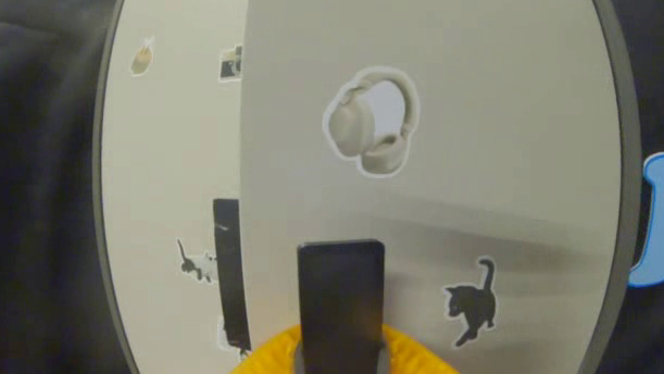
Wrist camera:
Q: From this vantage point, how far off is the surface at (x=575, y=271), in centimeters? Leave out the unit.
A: 14.5
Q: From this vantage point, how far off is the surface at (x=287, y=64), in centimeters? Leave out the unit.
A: 17.3
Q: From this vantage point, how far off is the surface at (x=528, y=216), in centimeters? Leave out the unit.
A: 14.9
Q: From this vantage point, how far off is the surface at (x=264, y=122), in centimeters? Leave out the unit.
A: 17.5
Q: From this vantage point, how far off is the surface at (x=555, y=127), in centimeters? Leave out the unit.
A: 14.7
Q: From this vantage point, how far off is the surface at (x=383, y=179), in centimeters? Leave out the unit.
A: 16.3
